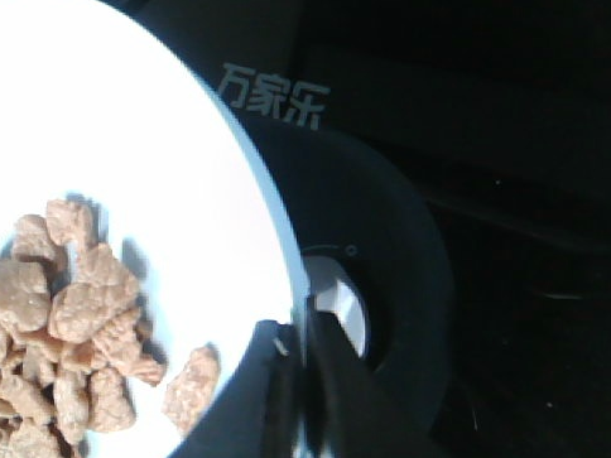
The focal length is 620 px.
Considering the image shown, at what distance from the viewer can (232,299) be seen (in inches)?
5.54

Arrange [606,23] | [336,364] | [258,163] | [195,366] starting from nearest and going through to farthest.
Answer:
[336,364] < [258,163] < [195,366] < [606,23]

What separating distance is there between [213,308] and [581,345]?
97 mm

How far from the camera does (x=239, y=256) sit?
136mm

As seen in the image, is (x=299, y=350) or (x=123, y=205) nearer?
(x=299, y=350)

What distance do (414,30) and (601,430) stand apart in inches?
4.84

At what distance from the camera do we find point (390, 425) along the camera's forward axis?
3.09 inches

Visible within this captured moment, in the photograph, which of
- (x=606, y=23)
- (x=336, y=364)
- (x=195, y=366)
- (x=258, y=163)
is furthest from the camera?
(x=606, y=23)

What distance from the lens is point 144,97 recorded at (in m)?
0.141

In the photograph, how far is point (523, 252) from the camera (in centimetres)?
17.6

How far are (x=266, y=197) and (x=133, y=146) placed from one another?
0.053 meters

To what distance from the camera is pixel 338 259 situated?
197 mm

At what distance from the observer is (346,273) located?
7.15 inches

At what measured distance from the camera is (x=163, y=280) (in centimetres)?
15.9

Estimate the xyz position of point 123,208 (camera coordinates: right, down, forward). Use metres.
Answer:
(-0.048, -0.005, 0.163)

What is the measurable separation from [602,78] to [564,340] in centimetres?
7.1

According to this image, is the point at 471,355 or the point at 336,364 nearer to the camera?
the point at 336,364

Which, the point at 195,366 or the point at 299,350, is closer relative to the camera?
the point at 299,350

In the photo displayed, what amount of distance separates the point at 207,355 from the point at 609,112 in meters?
0.123

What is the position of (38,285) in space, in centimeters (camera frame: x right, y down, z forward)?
(-7.6, 1.6, 17.6)

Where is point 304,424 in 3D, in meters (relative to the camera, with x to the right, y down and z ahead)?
(0.000, 0.031, 0.102)

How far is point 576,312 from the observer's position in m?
0.169

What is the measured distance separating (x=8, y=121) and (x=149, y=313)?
70 millimetres
